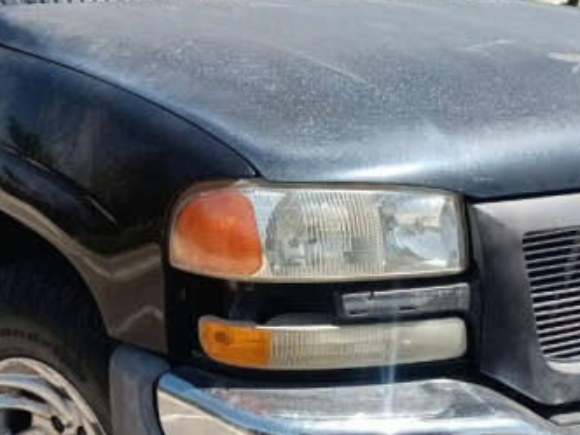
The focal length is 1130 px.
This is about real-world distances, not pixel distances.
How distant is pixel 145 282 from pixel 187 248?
12cm

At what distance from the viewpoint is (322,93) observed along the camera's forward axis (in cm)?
205

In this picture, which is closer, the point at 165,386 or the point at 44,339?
the point at 165,386

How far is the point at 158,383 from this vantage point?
1.88 metres

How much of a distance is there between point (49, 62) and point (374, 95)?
2.34ft

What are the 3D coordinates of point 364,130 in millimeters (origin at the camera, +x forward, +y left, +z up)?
(1913, -125, 146)

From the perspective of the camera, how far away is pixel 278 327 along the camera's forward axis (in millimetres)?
1833

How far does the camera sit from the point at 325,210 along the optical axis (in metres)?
1.82

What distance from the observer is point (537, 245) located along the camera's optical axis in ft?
6.28

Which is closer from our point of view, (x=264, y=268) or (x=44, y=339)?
(x=264, y=268)

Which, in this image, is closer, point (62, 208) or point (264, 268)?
point (264, 268)

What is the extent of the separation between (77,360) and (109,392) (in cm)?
13

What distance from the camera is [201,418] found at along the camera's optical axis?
5.92 feet

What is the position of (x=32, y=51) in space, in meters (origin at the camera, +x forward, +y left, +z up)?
(2.42, 0.55, 0.35)

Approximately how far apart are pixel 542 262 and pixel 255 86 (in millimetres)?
603

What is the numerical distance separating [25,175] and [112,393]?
21.4 inches

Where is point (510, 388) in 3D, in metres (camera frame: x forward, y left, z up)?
(1.90, -0.37, -0.29)

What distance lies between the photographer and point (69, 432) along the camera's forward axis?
229cm

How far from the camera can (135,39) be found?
2.38 meters

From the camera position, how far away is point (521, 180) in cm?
190

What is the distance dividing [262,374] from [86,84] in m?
0.70
